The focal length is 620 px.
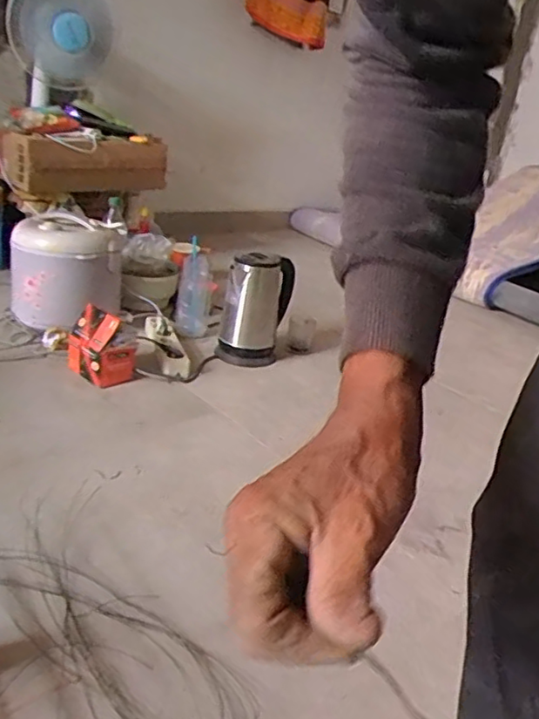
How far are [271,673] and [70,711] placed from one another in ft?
0.693

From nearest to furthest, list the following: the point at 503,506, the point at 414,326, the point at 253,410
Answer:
the point at 414,326, the point at 503,506, the point at 253,410

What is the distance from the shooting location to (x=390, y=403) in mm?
290

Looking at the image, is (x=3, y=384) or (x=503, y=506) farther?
(x=3, y=384)

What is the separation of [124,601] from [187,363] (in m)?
0.669

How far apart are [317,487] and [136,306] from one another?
1.390 metres

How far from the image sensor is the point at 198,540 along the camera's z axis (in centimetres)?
87.7

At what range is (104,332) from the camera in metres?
1.233

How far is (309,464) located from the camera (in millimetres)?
270

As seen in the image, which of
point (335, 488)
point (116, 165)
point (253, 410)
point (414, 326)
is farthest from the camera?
point (116, 165)

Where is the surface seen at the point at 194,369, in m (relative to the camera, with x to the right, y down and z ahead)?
(-0.167, 0.021, 1.377)

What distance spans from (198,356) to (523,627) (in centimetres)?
108.9

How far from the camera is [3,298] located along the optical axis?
1.527 meters

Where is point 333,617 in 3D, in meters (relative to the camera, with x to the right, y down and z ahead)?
(0.025, 0.100, 0.242)

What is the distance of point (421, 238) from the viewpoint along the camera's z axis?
321 mm

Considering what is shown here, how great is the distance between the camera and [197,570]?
2.688ft

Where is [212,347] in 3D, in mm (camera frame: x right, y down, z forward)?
(-136, -29, 1475)

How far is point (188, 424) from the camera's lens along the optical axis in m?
1.147

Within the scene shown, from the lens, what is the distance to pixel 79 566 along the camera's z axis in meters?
0.791

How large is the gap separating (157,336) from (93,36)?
0.856 metres

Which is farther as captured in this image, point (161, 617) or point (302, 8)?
point (302, 8)

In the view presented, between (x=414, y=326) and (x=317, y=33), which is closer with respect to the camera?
(x=414, y=326)

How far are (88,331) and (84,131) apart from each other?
2.623ft
